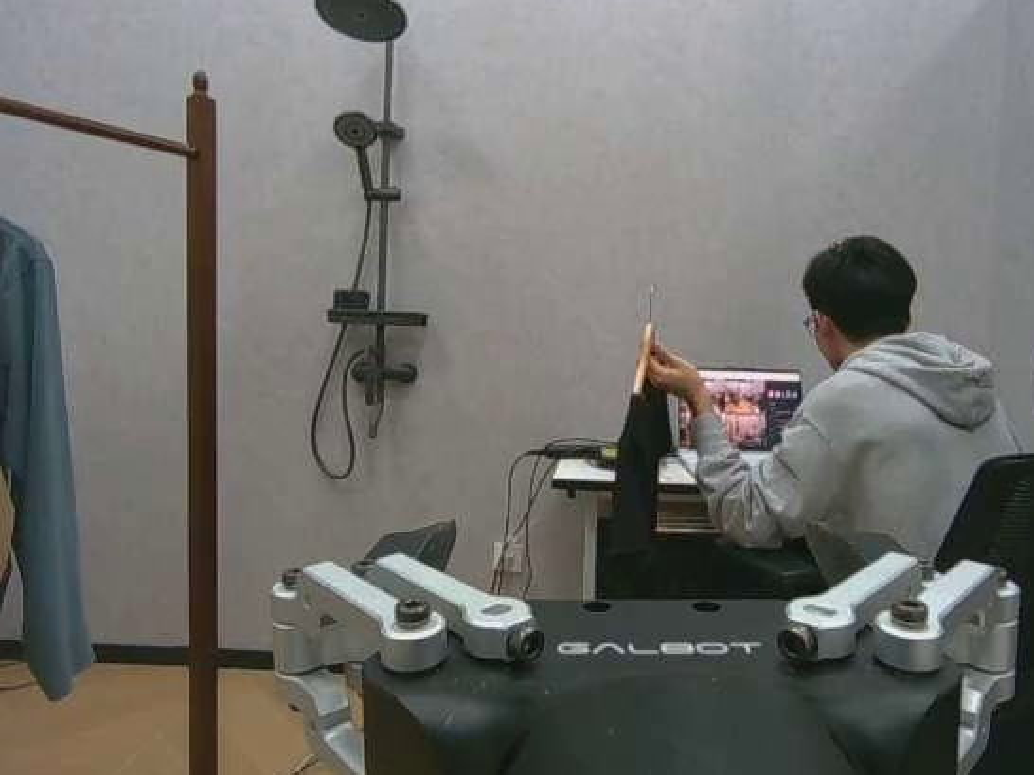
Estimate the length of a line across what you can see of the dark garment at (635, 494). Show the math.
Physical size ~ 28.9 cm
Edges: (625, 554), (655, 390)
Size in the image = sqrt((655 - 625)**2 + (554 - 390)**2) = 167 px
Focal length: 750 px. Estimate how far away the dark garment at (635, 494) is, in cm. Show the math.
Distance from the camera = focal length * physical size / size in the image = 750 * 28.9 / 167 = 129.8 cm
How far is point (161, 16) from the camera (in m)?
2.229
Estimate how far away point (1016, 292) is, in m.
2.076
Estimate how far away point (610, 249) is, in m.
2.221
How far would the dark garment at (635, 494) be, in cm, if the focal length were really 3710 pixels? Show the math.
Distance from the camera = focal length * physical size / size in the image = 3710 * 28.9 / 167 = 642.0 cm
